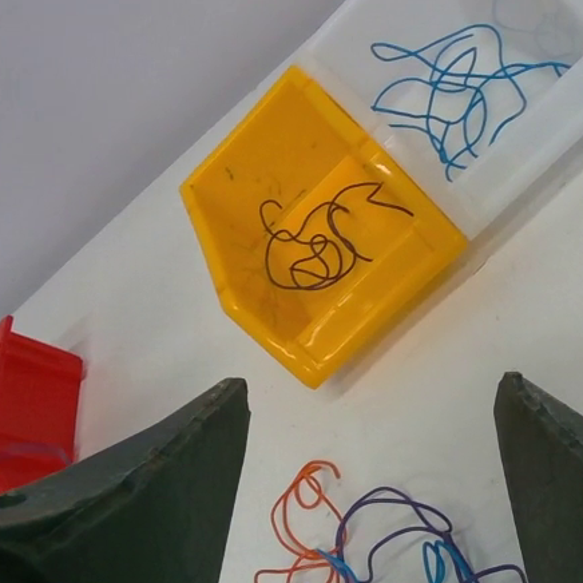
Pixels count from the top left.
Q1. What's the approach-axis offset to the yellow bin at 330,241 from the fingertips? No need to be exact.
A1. Around 22 cm.

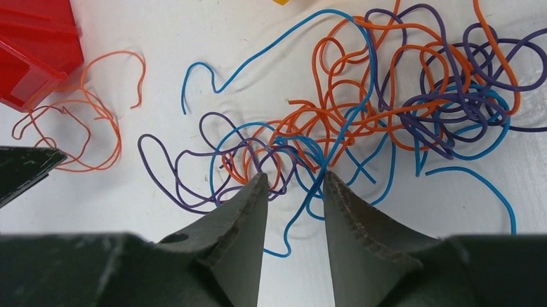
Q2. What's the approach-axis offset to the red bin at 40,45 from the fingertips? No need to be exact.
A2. Around 18 cm.

